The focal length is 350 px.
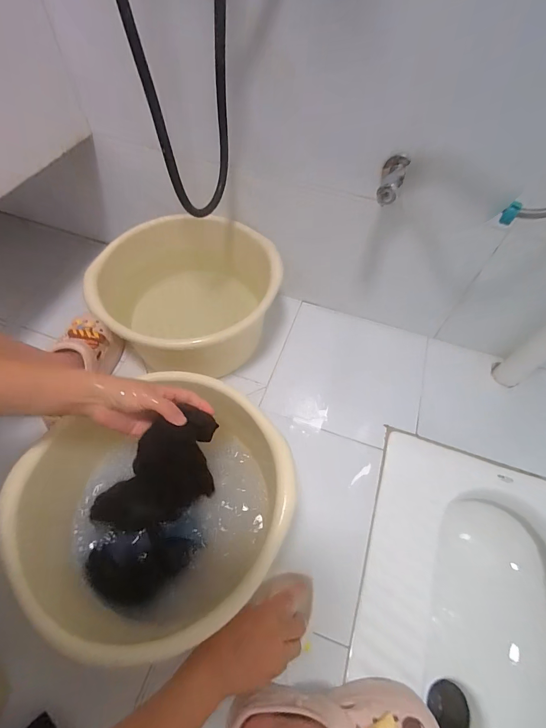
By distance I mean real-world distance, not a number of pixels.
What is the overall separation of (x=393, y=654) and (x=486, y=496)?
31.0 cm

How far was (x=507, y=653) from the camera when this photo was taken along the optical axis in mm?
551

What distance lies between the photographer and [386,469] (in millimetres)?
635

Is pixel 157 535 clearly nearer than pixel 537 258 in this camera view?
Yes

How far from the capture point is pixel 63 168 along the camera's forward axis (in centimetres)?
86.1

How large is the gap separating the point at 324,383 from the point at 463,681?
0.545 m

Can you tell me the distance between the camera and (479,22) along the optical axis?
0.452 m

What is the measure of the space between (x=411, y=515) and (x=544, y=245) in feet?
1.651

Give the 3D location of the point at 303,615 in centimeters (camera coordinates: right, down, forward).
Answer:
(3.8, 31.9, 43.9)

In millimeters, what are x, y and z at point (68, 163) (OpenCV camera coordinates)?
(-496, -488, 842)

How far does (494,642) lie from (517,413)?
0.423 meters

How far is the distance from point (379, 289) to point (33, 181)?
0.929 meters

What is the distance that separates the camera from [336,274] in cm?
80.9

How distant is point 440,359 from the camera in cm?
79.2

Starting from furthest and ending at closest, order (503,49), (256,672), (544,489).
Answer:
(544,489), (503,49), (256,672)

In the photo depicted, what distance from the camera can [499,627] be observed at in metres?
0.570

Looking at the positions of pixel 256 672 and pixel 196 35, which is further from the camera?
pixel 196 35

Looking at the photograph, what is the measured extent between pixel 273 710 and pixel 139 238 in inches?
31.21

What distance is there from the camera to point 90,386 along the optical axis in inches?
15.51

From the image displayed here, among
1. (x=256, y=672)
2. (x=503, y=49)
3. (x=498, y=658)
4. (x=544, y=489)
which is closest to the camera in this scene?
(x=256, y=672)

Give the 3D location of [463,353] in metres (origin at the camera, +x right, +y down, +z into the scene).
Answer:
(0.425, -0.024, 0.775)

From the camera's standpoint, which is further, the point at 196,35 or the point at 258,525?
the point at 196,35

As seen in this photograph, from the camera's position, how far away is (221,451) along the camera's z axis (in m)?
0.577
